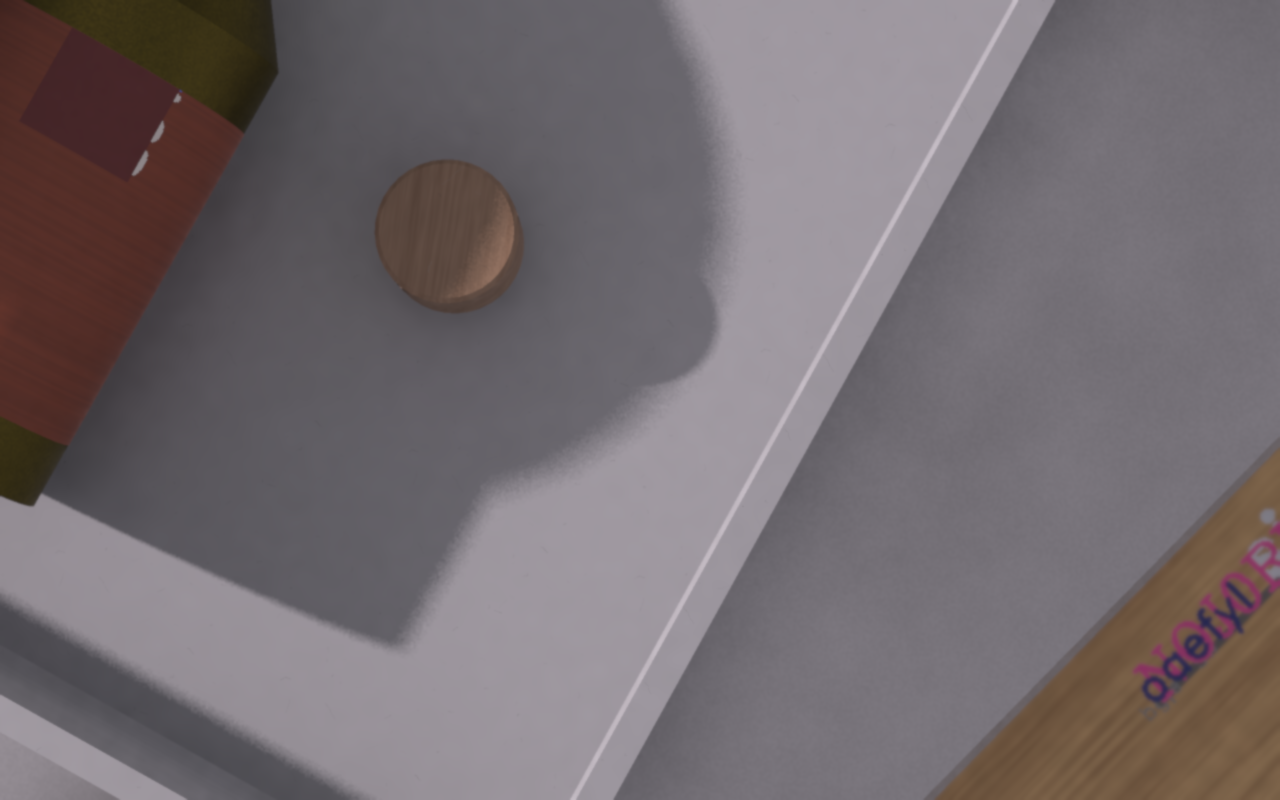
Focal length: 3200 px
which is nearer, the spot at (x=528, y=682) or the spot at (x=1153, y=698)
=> The spot at (x=528, y=682)
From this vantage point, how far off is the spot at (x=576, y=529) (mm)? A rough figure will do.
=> 713 mm
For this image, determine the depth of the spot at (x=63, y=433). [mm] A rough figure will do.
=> 674 mm
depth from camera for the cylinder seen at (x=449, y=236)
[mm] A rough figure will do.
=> 686 mm
